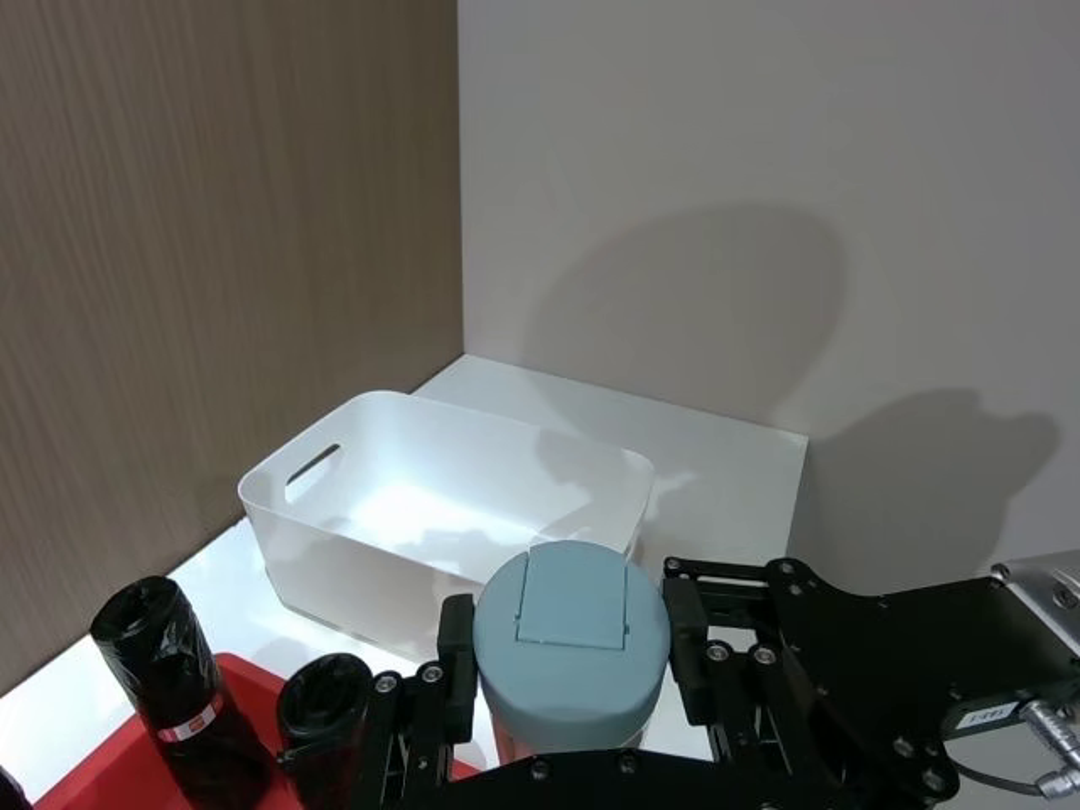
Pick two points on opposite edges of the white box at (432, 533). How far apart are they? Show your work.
Actual span ≈ 22.0 cm
Edge pixels: (401, 653), (465, 409)
Span in pixels = sqrt((465 - 401)^2 + (653 - 409)^2) = 252 px
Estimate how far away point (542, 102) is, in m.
0.747
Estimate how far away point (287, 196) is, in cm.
59.6
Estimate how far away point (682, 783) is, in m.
0.127
